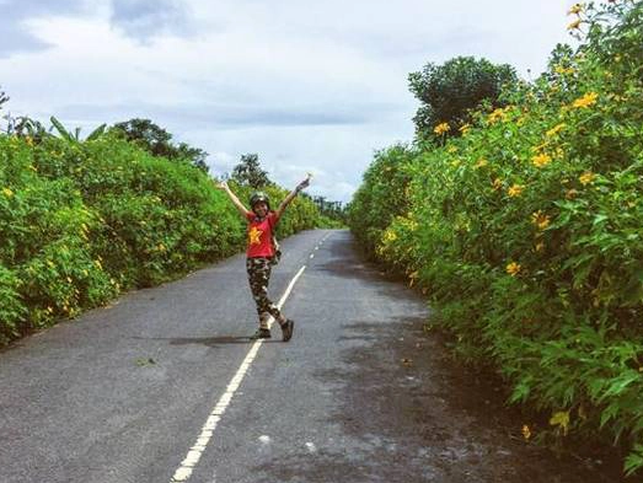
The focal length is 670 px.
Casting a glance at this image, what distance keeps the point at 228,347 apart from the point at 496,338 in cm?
405

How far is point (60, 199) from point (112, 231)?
12.8ft

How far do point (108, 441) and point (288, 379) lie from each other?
100 inches

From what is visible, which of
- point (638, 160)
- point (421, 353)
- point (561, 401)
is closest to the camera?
point (638, 160)

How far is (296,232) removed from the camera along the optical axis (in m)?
61.0

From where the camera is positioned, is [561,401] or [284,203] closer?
[561,401]

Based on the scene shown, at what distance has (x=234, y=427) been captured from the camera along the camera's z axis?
235 inches

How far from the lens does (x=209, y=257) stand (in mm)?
25126

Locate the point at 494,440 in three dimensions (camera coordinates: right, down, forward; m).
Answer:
(1.48, 1.70, 5.79)

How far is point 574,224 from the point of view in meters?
4.58

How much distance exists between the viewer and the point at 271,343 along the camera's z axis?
31.7 feet

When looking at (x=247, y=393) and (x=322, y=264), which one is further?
(x=322, y=264)

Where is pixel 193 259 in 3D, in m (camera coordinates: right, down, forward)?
(-4.09, 0.59, 21.52)

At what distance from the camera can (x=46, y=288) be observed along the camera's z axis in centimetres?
1027

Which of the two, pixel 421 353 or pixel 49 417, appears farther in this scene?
pixel 421 353

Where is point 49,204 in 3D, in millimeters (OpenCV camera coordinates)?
(-4337, -589, 10722)

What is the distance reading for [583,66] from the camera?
589 centimetres

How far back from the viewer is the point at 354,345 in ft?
31.7

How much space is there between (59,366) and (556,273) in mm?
5810

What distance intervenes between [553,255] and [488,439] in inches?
66.2

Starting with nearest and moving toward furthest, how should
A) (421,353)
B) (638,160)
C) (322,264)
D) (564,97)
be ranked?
(638,160), (564,97), (421,353), (322,264)

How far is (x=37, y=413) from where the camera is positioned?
20.6 feet

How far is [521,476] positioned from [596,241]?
195cm
